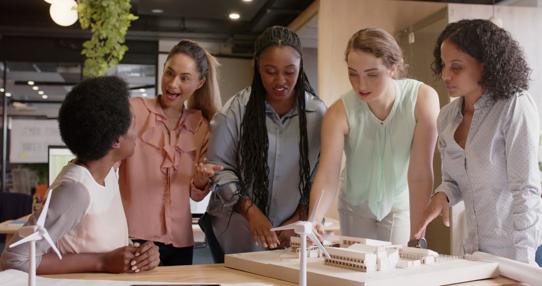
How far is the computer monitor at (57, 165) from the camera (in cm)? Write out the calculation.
Endpoints: (49, 146), (49, 186)
Physical size ≈ 31.6 cm
Size in pixels = 186 − 146 = 40 px
Focal length ≈ 520 px
Depth = focal length × physical size / size in pixels = 520 × 31.6 / 40 = 410.8 cm
